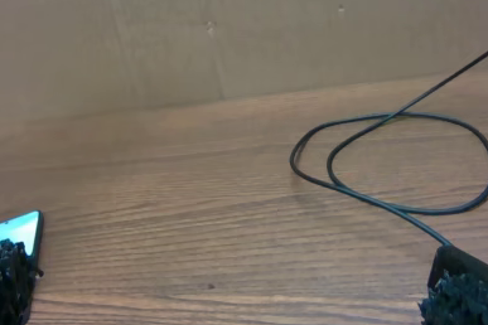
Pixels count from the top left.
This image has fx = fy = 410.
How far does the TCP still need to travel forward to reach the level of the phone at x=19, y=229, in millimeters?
roughly 267 millimeters
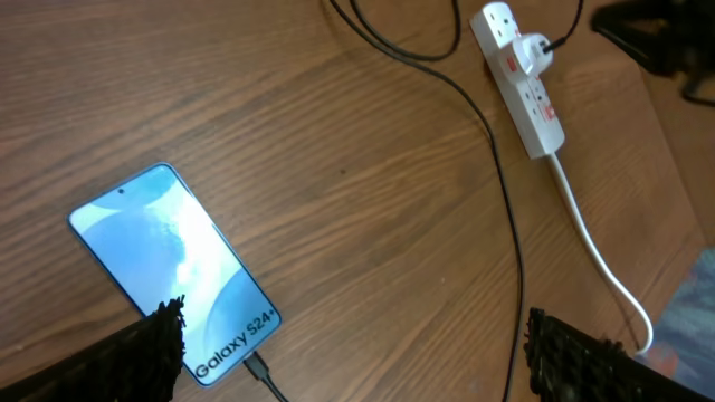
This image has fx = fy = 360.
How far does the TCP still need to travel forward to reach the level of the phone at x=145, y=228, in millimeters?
roughly 152 millimeters
